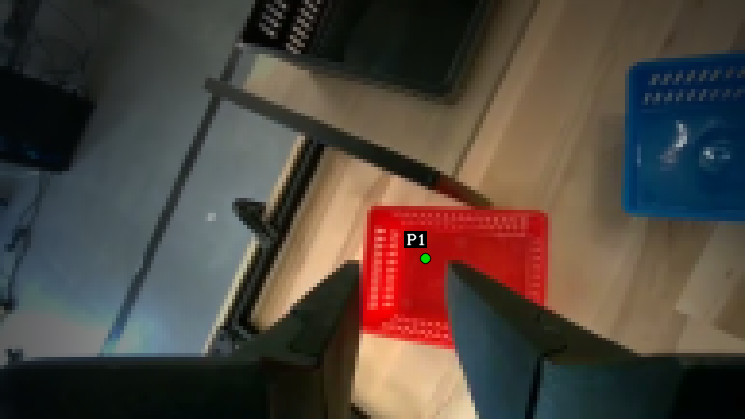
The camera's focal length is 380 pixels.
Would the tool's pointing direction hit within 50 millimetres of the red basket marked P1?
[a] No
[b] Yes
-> [a]
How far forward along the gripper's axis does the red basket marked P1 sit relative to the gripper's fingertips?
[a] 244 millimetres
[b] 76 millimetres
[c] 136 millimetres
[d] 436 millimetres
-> [a]
